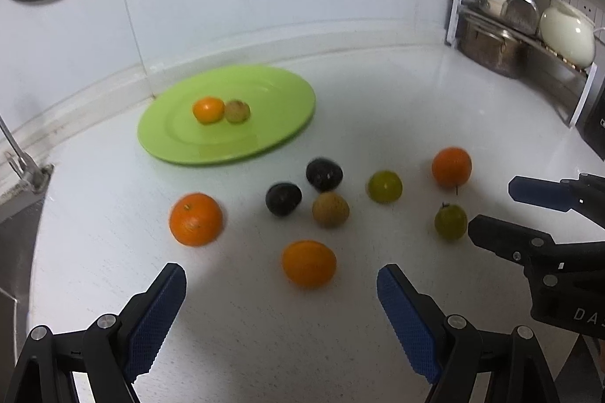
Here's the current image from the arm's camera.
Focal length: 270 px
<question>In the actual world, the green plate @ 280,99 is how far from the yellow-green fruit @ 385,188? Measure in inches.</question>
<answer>roughly 7.2 inches</answer>
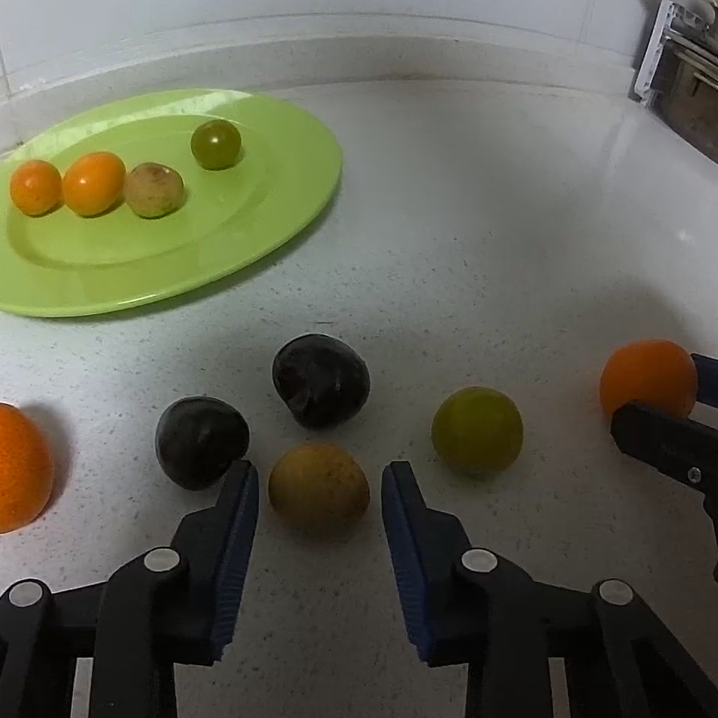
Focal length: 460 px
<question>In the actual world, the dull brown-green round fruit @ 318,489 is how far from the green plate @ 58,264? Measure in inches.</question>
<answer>roughly 6.2 inches</answer>
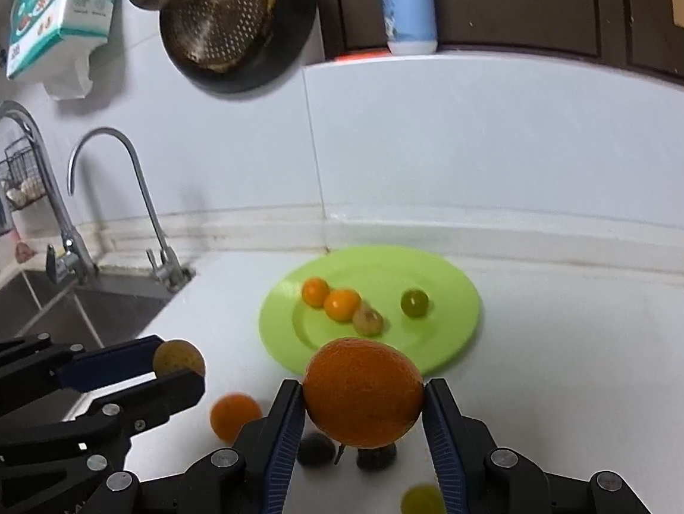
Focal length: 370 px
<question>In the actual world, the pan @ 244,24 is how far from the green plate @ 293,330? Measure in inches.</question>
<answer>roughly 13.4 inches</answer>
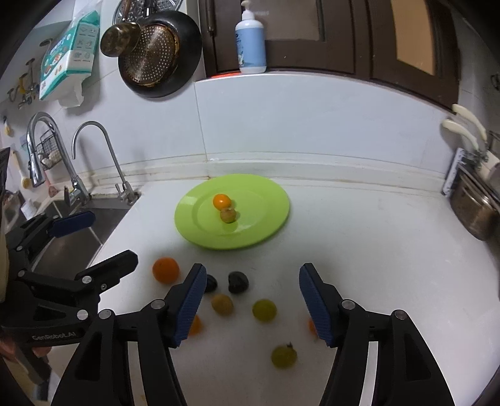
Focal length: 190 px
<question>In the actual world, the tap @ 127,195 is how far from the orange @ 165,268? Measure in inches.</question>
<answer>roughly 12.2 inches</answer>
